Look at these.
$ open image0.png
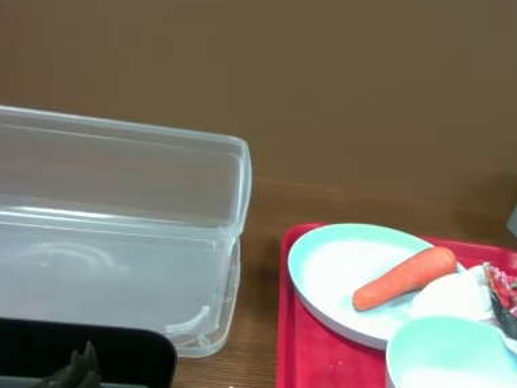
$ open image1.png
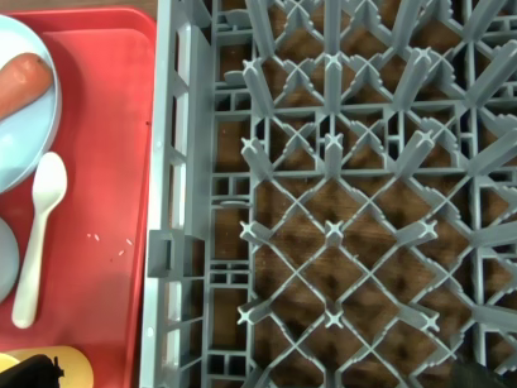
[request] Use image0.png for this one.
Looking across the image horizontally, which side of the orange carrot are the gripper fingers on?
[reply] left
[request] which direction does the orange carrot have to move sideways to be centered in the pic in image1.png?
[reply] right
